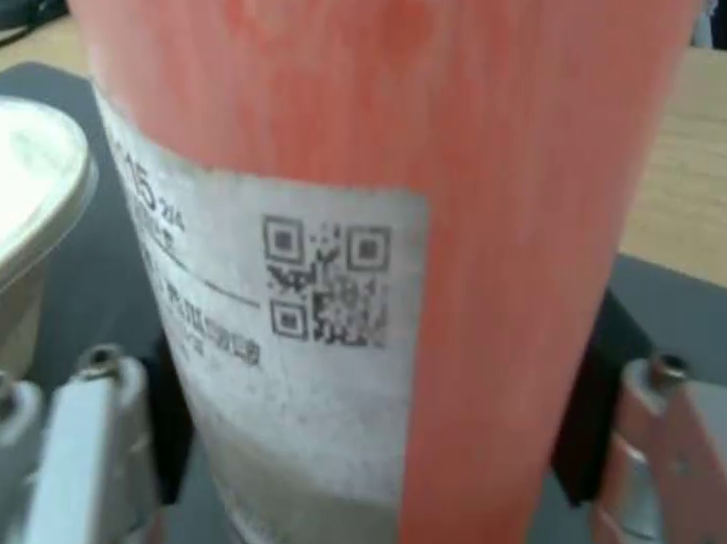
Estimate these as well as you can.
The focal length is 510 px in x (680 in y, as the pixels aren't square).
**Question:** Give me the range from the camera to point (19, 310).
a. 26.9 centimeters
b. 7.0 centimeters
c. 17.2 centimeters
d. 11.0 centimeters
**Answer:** c

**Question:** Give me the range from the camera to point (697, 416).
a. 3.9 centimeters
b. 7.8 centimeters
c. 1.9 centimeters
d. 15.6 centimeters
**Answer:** b

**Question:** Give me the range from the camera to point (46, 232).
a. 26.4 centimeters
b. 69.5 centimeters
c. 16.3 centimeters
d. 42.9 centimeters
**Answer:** c

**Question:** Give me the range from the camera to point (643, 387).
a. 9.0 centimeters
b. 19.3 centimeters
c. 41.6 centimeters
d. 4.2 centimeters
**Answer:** a

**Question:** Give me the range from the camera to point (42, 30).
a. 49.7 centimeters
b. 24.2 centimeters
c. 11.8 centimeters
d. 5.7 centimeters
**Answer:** a

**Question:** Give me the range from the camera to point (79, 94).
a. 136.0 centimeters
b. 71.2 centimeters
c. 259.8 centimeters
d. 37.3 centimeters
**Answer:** d

